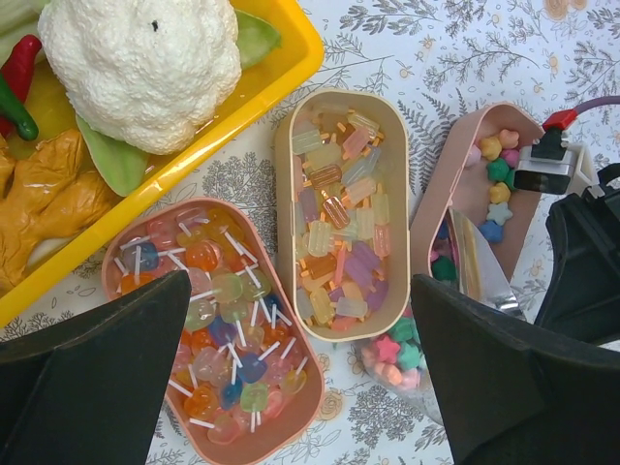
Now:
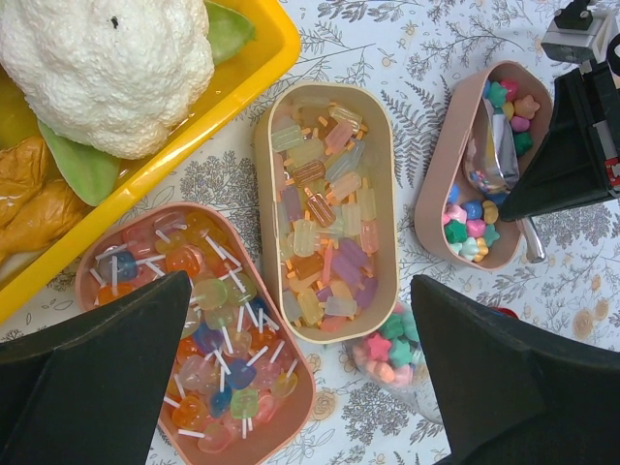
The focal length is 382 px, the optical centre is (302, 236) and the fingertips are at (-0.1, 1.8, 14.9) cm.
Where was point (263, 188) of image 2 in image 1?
[282, 188]
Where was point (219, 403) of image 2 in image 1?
[230, 395]
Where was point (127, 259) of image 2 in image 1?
[150, 250]
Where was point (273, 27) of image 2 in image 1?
[298, 36]
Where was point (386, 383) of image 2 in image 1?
[393, 385]
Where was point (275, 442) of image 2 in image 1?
[282, 438]
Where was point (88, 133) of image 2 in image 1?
[122, 128]
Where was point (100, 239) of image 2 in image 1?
[125, 230]
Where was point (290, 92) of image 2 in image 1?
[310, 98]
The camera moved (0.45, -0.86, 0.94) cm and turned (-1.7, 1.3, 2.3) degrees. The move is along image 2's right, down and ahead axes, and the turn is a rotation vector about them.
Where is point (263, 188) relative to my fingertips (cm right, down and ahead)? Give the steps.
In image 1: (282, 188)
Lens distortion: small, but the point shifts too little to triangulate reliably
Estimated depth ~ 27.4 cm
Right of the camera = (x - centre x) * depth / focal length = (263 - 302) * 27.4 / 382 = -2.8 cm
Down from the camera = (y - centre y) * depth / focal length = (188 - 236) * 27.4 / 382 = -3.4 cm
From the fingertips = (right, down, depth) - fingertips = (-2.8, -3.4, 27.4) - (-0.1, 1.8, 14.9) = (-2.7, -5.2, 12.5) cm
Between the fingers? no
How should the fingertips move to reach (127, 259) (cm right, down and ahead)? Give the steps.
In image 1: (150, 250)
Lens distortion: small
Without the rotation = (150, 250) rotated by (1.7, -1.3, -2.3) degrees = (140, 245)
Shift in y = 245 - 259 = -14 px
Pixels from centre = 245 - 236 = 9 px
Depth = (focal length * move down - pixels from centre * move ahead) / shift = (382 * (-0.86) - 9 * 0.94) / (-14) = (-328.52 - 8.46) / (-14) = -336.98 / (-14) = 24.1 cm
Right of the camera ~ -11.2 cm
Down from the camera ~ 1.5 cm
From the fingertips = (right, down, depth) - fingertips = (-11.2, 1.5, 24.1) - (-0.1, 1.8, 14.9) = (-11.1, -0.3, 9.2) cm
Between the fingers? no
